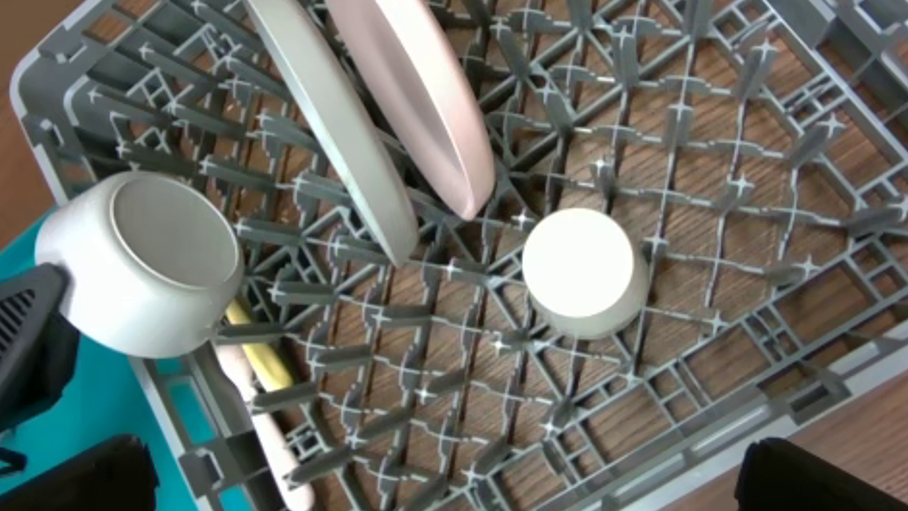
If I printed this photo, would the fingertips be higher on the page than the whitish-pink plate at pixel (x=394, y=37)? no
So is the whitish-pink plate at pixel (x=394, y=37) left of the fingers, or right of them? left
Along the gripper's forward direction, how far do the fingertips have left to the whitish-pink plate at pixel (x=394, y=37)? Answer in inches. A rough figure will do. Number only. 8
